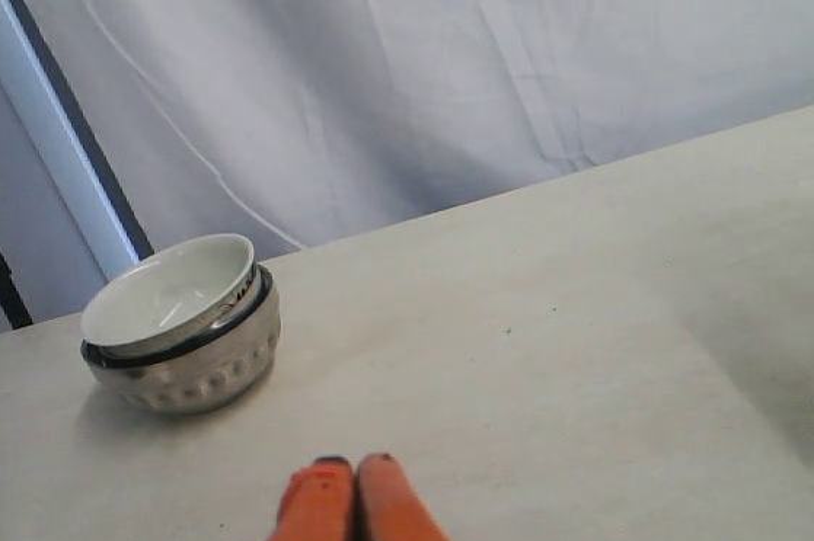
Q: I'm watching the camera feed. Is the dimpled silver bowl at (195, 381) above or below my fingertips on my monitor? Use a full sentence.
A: In the image, the dimpled silver bowl at (195, 381) is above the fingertips.
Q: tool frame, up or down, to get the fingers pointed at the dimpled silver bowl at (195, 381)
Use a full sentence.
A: For pointing at the dimpled silver bowl at (195, 381), the required vertical shift in the gripper frame is down.
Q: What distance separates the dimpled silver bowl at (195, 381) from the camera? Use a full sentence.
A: The range from the camera to the dimpled silver bowl at (195, 381) is 46.2 cm.
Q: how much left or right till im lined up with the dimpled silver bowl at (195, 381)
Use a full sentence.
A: The left-right offset of the dimpled silver bowl at (195, 381) with respect to the end effector is 9.8 cm to the left.
